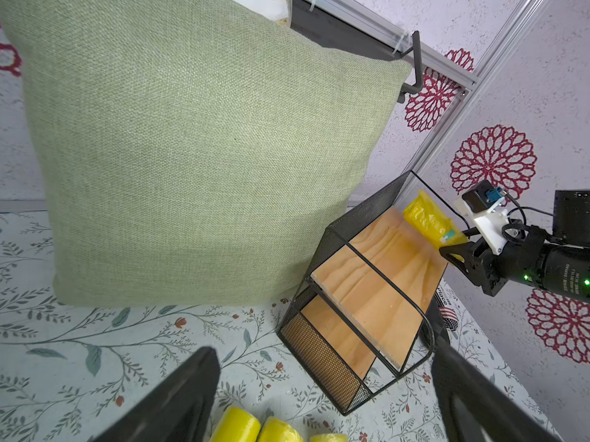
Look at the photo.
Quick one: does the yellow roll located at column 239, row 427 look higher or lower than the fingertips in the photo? lower
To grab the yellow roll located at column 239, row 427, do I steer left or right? left
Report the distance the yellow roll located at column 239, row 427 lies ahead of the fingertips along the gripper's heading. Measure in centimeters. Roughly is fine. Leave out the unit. 10
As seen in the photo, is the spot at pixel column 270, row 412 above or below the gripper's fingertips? below
